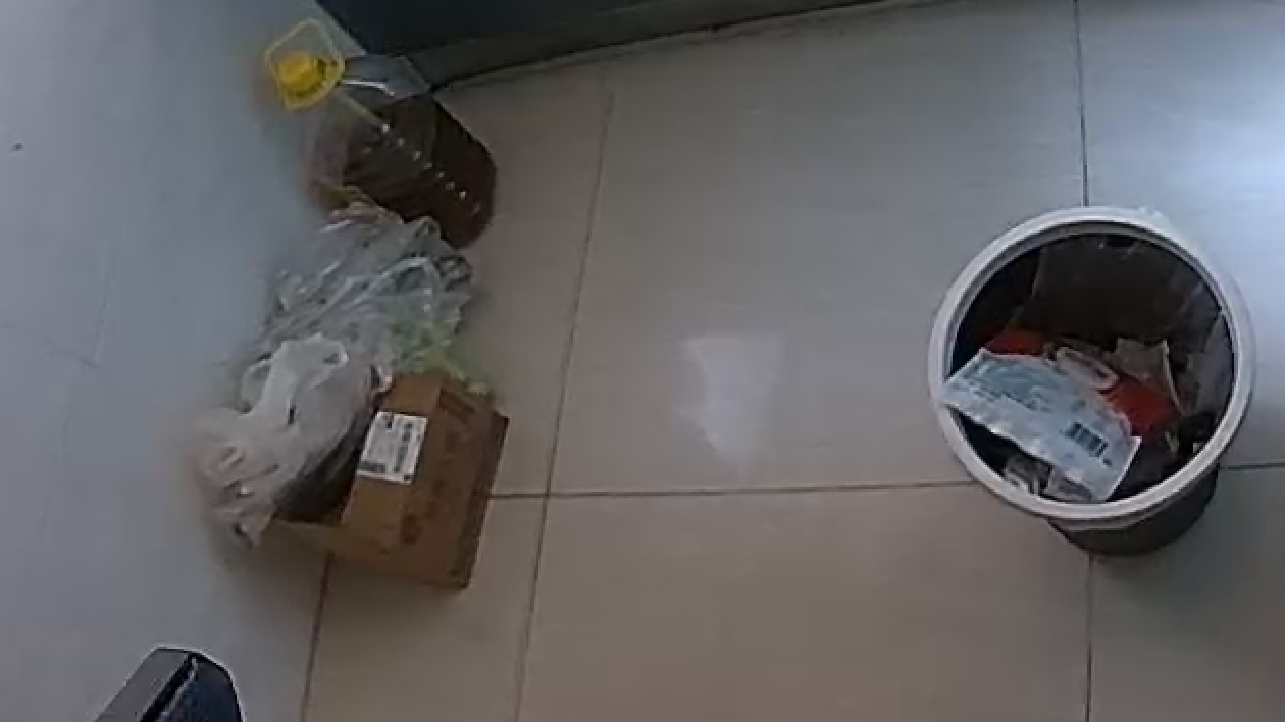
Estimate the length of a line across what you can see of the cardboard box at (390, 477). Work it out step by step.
Physical span ≈ 20.6 cm
Edge pixels: (366, 567), (418, 376)
Span in pixels = √((418 − 366)² + (567 − 376)²) = 198 px
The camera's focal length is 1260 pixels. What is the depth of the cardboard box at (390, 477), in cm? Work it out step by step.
Depth = focal length × physical span / span in pixels = 1260 × 20.6 / 198 = 131.1 cm
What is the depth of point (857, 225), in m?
1.33
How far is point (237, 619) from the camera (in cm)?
124.8
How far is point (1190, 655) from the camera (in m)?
1.01
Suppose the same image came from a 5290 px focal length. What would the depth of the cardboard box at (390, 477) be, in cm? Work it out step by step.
Depth = focal length × physical span / span in pixels = 5290 × 20.6 / 198 = 550.4 cm
